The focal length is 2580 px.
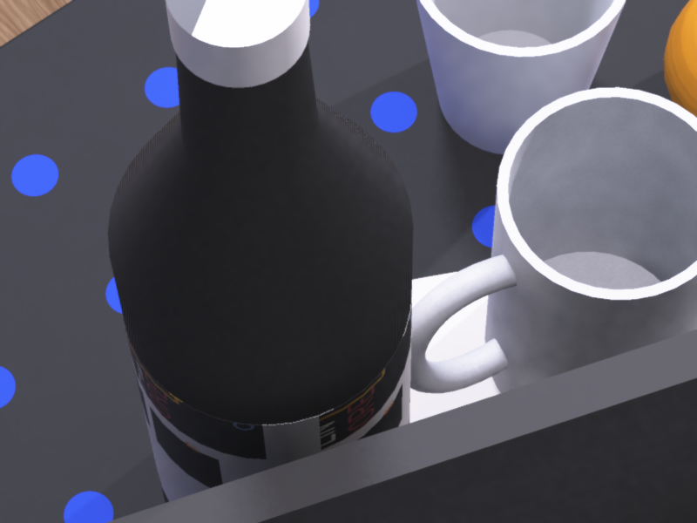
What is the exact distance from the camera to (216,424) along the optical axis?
0.663 meters

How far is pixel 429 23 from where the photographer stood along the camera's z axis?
0.796m

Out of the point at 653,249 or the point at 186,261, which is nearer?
the point at 186,261

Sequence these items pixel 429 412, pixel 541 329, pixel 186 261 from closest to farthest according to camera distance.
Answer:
1. pixel 186 261
2. pixel 541 329
3. pixel 429 412

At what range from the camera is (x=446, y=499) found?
25.86 inches

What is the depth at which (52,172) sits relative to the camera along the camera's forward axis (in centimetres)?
86.0

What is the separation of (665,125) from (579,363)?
7.5cm

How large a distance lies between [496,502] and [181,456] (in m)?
0.090

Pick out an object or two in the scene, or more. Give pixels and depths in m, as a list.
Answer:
- bottle [260, 258]: 0.601 m

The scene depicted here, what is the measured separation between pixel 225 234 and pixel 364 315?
48 millimetres

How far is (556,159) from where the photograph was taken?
2.539ft

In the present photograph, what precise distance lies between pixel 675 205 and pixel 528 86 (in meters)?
0.060

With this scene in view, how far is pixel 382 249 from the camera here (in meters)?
0.625

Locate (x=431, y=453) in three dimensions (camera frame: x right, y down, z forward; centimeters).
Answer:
(2.0, 4.7, 63.2)

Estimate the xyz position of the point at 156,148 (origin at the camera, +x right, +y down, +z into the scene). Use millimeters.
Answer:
(-46, -27, 615)

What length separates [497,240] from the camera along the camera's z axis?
748mm

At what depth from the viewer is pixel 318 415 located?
658mm
